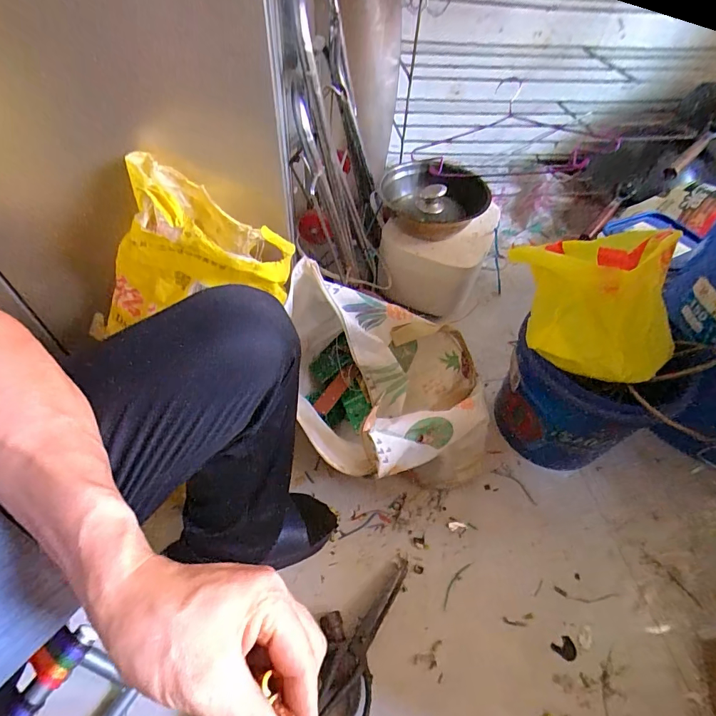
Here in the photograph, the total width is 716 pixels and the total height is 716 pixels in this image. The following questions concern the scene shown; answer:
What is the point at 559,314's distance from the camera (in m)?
0.575

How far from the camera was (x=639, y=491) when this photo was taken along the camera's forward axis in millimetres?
753

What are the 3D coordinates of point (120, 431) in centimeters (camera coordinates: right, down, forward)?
(-20.4, 6.3, 34.7)

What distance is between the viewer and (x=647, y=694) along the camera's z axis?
580 millimetres

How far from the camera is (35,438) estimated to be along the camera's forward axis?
26.6 cm

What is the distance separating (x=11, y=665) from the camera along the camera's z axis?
0.291 m

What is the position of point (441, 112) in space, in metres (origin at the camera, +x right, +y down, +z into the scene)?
(0.210, -0.615, 1.013)

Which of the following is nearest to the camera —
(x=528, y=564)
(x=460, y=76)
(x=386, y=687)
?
(x=386, y=687)

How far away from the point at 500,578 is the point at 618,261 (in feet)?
1.691

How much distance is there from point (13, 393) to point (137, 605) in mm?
170

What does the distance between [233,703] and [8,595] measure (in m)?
0.223

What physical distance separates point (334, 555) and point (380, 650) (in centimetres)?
15.3

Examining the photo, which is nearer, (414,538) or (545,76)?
(414,538)

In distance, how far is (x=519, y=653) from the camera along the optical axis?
606mm

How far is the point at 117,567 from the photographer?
225 millimetres

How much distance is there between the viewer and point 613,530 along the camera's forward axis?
70.9cm

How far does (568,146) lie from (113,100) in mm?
1134

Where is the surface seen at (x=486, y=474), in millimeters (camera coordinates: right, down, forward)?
(245, 223, 775)

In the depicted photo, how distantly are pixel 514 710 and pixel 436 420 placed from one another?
1.372ft

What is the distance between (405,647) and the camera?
0.601 metres

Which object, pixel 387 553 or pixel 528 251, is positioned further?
pixel 387 553

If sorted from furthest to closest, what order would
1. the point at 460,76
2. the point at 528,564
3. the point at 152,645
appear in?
the point at 460,76, the point at 528,564, the point at 152,645
